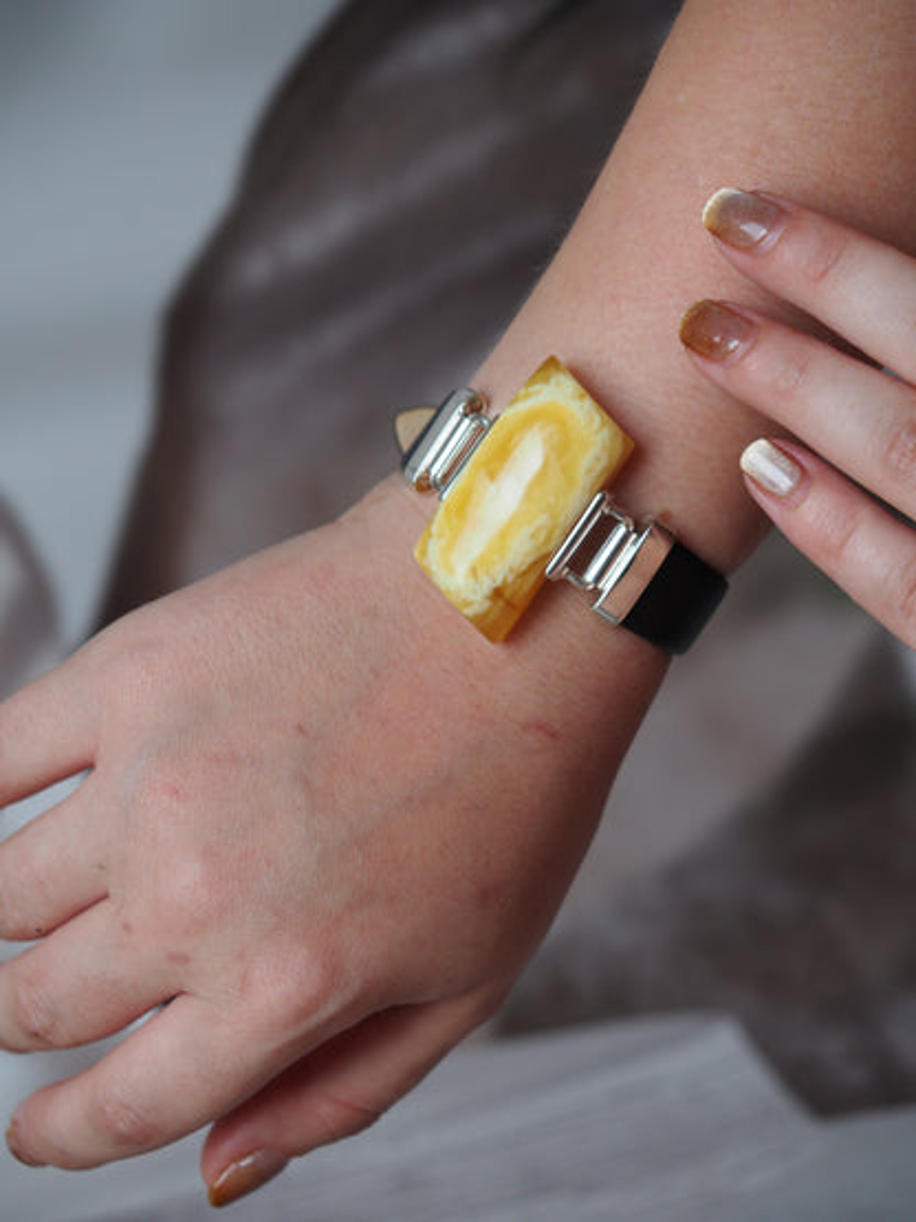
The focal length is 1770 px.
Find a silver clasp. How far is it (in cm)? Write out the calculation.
Position in the image: (611, 555)
Edge pixels: (578, 586), (655, 520)
Size in pixels = √((655 − 578)² + (586 − 520)²) = 101 px
Real size ≈ 1.6 cm
Depth = focal length × real size ÷ size in pixels = 1770 × 1.6 ÷ 101 = 28.0 cm
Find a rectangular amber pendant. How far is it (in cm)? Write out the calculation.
Position in the image: (520, 498)
Edge pixels: (459, 608), (582, 388)
Size in pixels = √((582 − 459)² + (608 − 388)²) = 252 px
Real size ≈ 3.9 cm
Depth = focal length × real size ÷ size in pixels = 1770 × 3.9 ÷ 252 = 27.4 cm
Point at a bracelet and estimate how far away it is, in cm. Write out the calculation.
Position in the image: (547, 516)
Edge pixels: (401, 415), (701, 626)
Size in pixels = √((701 − 401)² + (626 − 415)²) = 367 px
Real size ≈ 5.7 cm
Depth = focal length × real size ÷ size in pixels = 1770 × 5.7 ÷ 367 = 27.5 cm
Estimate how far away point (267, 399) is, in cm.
38.1
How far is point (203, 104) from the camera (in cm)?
35.7
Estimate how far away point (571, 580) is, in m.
0.280
